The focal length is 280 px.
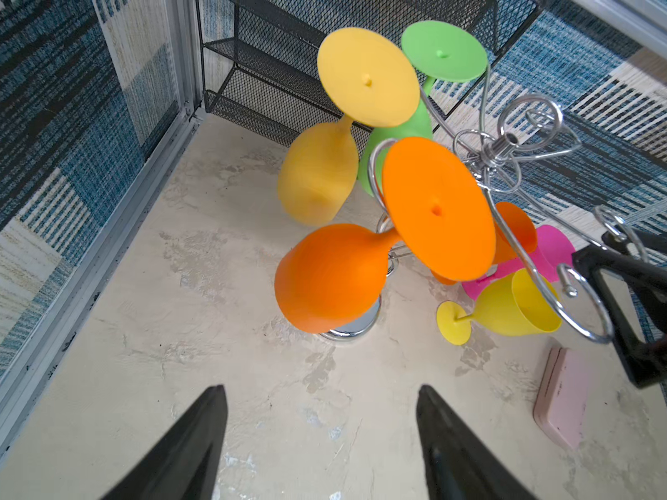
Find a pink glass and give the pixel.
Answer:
[550,251]

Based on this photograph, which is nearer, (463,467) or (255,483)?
(463,467)

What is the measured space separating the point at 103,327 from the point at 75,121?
0.794ft

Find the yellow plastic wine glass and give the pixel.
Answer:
(319, 182)

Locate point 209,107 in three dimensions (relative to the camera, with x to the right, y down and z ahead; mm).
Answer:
(-245, -262, 532)

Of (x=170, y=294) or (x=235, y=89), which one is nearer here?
(x=170, y=294)

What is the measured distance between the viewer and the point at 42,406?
31.0cm

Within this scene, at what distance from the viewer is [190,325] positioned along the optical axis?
39.0 centimetres

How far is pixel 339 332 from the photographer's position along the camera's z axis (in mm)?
442

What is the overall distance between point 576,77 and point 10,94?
695mm

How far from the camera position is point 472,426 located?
1.567 feet

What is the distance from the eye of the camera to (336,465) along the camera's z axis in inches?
15.32

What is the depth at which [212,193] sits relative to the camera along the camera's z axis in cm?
47.6

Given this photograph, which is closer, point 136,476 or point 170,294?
point 136,476

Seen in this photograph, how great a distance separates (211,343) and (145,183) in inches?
11.71

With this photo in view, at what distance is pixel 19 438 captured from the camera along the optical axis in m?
0.29

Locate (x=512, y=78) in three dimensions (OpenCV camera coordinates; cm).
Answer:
(28.1, -25.3, 44.7)

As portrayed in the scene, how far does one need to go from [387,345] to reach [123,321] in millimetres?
394

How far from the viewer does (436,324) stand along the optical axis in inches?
20.77
